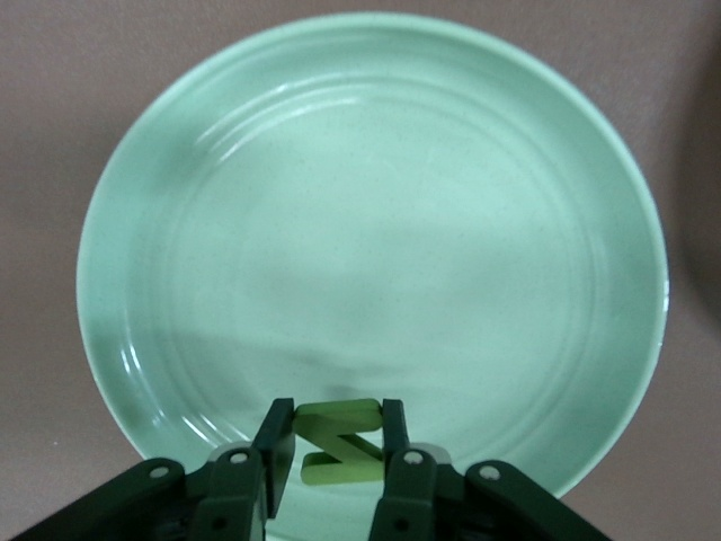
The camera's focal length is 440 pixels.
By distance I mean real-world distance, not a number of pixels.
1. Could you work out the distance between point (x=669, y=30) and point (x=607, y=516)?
20.4 centimeters.
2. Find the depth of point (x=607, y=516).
20.4 centimeters.
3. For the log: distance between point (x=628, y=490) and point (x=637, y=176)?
15.2 centimeters.
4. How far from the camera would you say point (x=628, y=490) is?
19.9 centimeters.
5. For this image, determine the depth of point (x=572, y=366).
17.0 centimeters.
